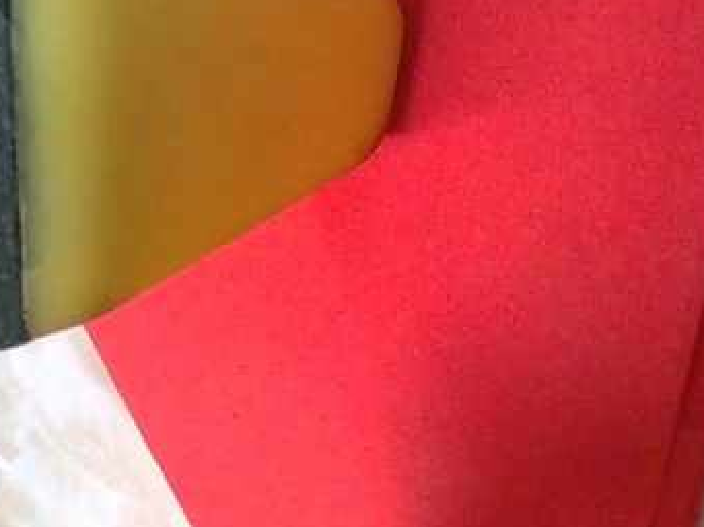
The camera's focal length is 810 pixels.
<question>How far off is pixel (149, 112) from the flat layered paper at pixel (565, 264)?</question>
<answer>approx 3.7 centimeters</answer>
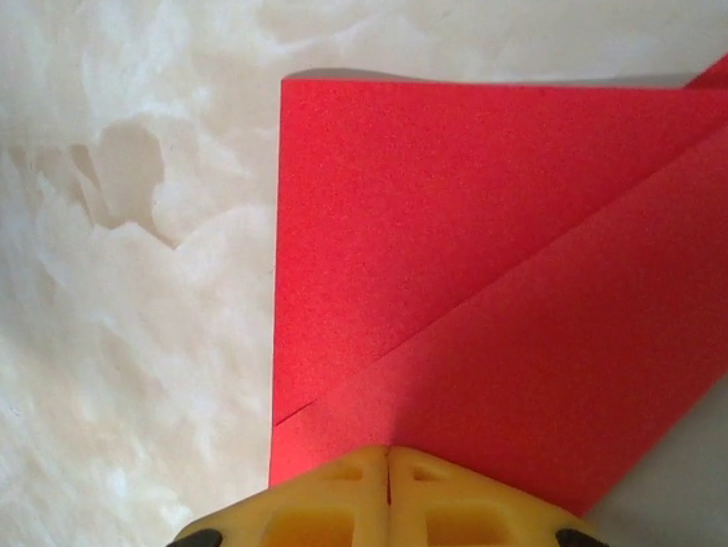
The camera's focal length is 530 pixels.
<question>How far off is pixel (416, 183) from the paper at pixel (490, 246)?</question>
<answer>approx 1.5 centimeters</answer>
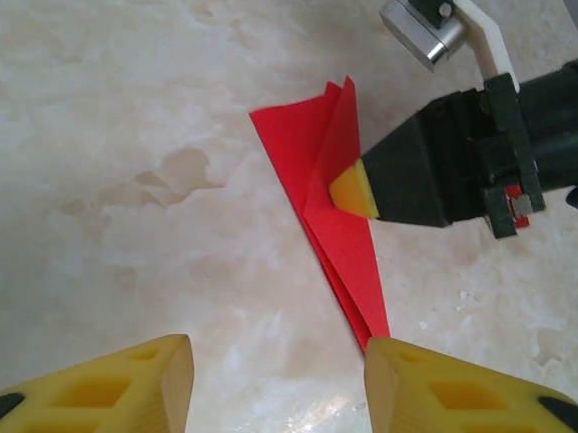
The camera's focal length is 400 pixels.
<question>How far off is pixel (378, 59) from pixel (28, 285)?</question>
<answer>approx 27.5 centimeters</answer>
